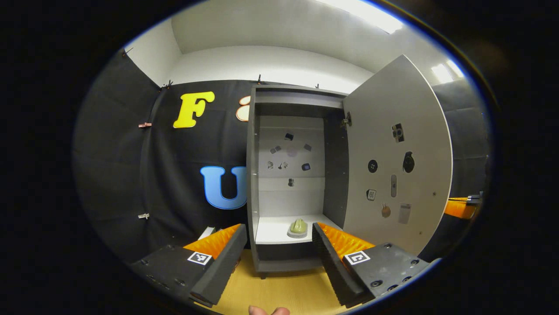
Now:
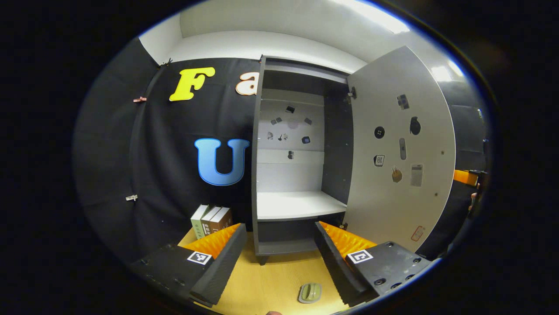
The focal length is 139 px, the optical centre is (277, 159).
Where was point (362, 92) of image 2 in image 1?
[358, 118]
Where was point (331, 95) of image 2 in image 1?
[329, 119]
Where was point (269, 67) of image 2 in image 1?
[260, 99]
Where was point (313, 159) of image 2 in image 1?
[314, 185]
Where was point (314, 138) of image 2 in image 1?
[314, 165]
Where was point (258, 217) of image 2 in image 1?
[255, 244]
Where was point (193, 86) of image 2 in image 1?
[194, 113]
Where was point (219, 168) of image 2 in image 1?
[224, 193]
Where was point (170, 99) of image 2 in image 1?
[174, 125]
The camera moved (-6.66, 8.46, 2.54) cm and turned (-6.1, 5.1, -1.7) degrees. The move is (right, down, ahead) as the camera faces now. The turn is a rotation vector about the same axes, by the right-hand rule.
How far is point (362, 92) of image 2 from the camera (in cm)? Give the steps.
In image 1: (358, 118)
Lens distortion: too large to triangulate
Depth by eye ≈ 40.3 cm
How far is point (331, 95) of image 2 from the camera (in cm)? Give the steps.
In image 1: (329, 119)
Lens distortion: too large to triangulate
Depth by eye ≈ 65.8 cm
